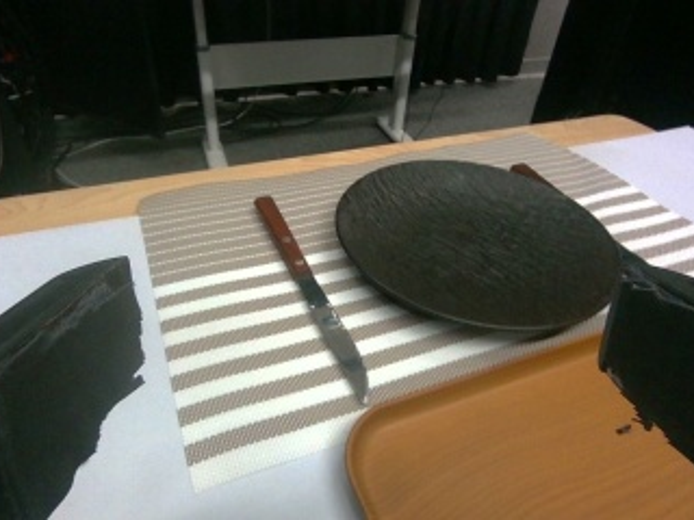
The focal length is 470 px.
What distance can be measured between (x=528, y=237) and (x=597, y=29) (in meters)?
1.23

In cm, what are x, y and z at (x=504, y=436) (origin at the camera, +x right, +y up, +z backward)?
(8.1, -9.2, -24.8)

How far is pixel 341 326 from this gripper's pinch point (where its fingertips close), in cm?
18.9

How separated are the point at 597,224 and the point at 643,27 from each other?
3.683 ft

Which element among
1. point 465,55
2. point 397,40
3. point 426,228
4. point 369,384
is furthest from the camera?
point 465,55

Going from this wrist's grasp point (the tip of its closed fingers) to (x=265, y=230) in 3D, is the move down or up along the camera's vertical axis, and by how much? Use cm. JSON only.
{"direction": "up", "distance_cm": 3.1}

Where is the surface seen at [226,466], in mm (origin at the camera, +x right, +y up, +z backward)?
(-59, -101, -226)

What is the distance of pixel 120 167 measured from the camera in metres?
1.68

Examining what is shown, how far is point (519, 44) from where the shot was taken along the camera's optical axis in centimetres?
243.0

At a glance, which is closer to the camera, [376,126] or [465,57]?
[376,126]

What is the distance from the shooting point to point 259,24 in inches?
72.31

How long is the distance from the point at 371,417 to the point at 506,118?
7.285 ft

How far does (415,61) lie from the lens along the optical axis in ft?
7.52

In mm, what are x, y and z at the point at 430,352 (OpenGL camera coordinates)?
(51, -57, -292)

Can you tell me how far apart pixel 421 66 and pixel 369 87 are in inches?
10.70

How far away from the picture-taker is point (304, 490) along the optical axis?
22.0 centimetres

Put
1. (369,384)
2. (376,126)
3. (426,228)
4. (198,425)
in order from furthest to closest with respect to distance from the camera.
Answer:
(376,126), (426,228), (369,384), (198,425)

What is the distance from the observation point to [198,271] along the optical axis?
0.34 metres

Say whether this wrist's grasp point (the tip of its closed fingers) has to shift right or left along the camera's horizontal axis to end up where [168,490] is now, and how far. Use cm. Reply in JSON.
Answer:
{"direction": "left", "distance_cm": 8.8}

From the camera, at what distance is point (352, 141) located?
192.7 cm

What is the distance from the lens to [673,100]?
113.5 cm

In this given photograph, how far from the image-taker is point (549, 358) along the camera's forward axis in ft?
0.93

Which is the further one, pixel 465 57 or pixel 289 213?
pixel 465 57

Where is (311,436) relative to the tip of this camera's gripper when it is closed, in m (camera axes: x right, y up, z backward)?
(-0.023, -0.084, -0.129)

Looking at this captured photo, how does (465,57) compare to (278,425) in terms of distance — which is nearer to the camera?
(278,425)

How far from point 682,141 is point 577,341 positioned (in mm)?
426

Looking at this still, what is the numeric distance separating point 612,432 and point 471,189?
0.23 meters
